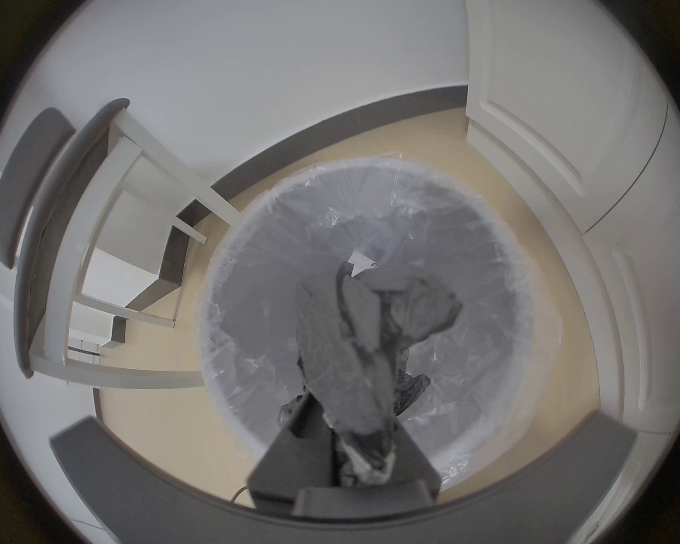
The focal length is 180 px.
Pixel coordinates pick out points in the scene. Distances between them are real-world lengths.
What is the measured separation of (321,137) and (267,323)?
0.61 metres

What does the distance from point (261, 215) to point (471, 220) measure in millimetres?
166

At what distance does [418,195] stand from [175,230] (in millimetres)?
869

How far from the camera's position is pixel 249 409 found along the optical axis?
10.6 centimetres

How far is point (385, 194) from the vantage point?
0.14 metres

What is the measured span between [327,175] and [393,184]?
0.06 m

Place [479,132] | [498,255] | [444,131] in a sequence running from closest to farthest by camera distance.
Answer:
[498,255] < [479,132] < [444,131]

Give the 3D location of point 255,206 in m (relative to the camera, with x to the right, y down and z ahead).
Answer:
(-0.076, -0.060, 0.151)

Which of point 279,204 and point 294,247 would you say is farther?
point 294,247

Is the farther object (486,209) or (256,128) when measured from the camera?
(256,128)

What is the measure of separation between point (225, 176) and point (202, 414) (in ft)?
2.50

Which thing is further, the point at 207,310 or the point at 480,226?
the point at 207,310

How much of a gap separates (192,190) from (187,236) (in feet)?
1.89

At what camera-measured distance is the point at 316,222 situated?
0.17m

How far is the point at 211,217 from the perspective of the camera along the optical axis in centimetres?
63.6

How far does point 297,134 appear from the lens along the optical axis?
493 mm

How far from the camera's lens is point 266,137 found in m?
0.48

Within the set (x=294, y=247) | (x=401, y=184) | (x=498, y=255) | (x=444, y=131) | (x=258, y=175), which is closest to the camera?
(x=498, y=255)

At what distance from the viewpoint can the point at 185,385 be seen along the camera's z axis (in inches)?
9.74

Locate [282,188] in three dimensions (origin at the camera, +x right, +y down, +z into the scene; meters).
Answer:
(-0.051, -0.076, 0.151)

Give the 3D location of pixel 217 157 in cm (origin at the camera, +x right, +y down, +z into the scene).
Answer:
(-40.5, -38.3, 47.3)

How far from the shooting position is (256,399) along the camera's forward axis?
11.7cm

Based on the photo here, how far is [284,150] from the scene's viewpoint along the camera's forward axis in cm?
53.0
